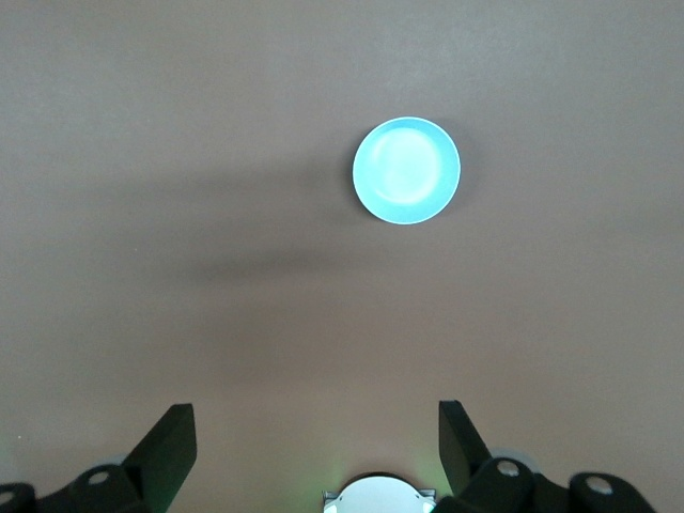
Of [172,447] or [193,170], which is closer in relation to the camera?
[172,447]

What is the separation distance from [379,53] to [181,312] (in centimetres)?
43.2

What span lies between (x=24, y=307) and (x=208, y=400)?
0.30m

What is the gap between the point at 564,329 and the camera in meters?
0.57

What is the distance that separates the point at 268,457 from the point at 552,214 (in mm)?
568

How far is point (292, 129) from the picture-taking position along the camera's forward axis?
49.4 centimetres

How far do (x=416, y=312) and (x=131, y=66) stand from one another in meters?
0.47

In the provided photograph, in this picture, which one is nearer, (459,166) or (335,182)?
(459,166)

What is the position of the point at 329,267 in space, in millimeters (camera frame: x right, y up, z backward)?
(-20, -13, -555)

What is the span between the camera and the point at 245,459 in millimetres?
683

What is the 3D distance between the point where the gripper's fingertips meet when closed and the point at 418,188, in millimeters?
387

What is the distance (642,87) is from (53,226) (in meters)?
0.75

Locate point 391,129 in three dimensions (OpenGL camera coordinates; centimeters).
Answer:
(5.5, 15.1, -48.5)

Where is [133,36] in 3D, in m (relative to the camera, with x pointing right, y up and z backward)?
(-0.241, 0.253, -0.467)

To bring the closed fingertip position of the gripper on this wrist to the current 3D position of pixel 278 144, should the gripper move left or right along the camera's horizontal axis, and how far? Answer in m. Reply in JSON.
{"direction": "left", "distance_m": 0.070}

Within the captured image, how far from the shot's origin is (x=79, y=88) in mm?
490

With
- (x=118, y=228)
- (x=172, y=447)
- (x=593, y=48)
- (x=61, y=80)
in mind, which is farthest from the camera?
(x=118, y=228)

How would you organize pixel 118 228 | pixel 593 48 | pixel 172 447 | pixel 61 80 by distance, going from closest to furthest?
pixel 172 447
pixel 593 48
pixel 61 80
pixel 118 228

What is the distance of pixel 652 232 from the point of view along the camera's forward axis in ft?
1.68

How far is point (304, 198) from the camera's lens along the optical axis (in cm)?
52.3

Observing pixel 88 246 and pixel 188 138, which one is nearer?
pixel 188 138

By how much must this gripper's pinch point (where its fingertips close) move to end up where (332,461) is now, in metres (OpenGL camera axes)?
(-0.009, -0.273, -0.511)

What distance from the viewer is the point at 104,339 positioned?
24.25 inches

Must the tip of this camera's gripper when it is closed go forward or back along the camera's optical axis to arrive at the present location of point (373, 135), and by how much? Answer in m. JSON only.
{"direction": "forward", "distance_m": 0.316}

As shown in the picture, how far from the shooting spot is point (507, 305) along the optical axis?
55.9cm

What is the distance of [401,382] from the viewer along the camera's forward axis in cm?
61.2

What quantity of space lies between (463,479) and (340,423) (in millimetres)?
566
